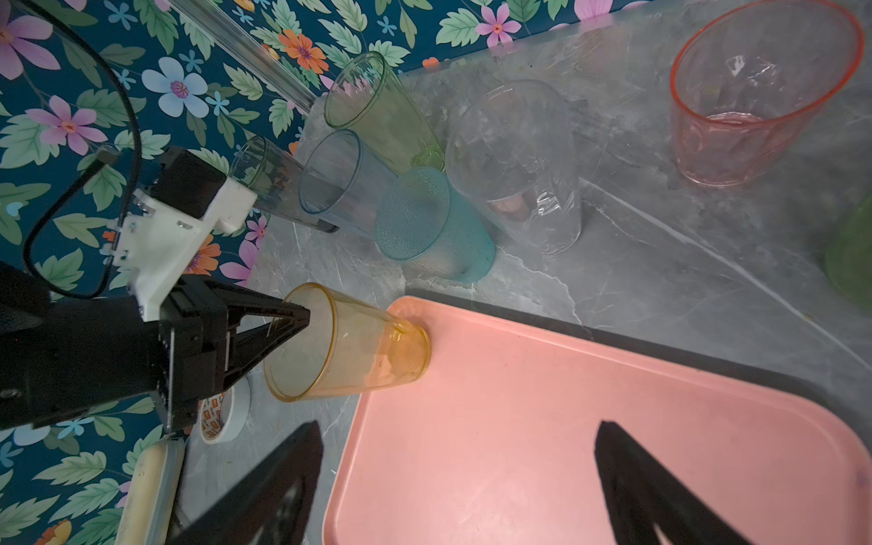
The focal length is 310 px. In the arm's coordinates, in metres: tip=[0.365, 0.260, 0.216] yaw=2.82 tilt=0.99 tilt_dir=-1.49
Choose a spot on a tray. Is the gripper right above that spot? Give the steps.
Tray: at (468, 464)
Going straight down, the gripper lands at: (574, 416)
Offset right in the picture ~ -0.100 m
Offset up in the picture ~ -0.039 m
Picture right, in the arm's axes = (cos(yaw), sin(yaw)) = (cos(2.82), sin(2.82)) = (-0.949, 0.316)
Picture up, in the arm's axes = (-sin(yaw), cos(yaw)) = (-0.316, -0.949)
Move = offset right * picture right + offset up * picture up = -0.100 * (-0.949, 0.316) + (-0.039) * (-0.316, -0.949) = (0.107, 0.005) m
New position = tip + move = (0.365, 0.260) + (0.107, 0.005) = (0.472, 0.265) m
Length of the move = sqrt(0.107**2 + 0.005**2) = 0.107 m
Lined up (within 0.02 m)? 0.107 >= 0.02, so no
